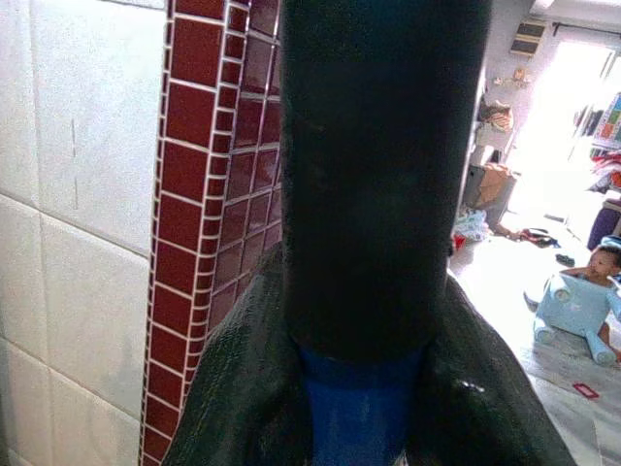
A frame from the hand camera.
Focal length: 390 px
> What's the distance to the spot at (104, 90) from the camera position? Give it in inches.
13.5 in
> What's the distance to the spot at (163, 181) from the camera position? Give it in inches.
12.9 in
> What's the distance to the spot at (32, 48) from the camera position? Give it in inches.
14.4 in
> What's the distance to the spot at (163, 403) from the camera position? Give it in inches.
16.4 in
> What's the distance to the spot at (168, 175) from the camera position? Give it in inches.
12.7 in
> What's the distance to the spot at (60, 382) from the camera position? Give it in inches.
20.7 in
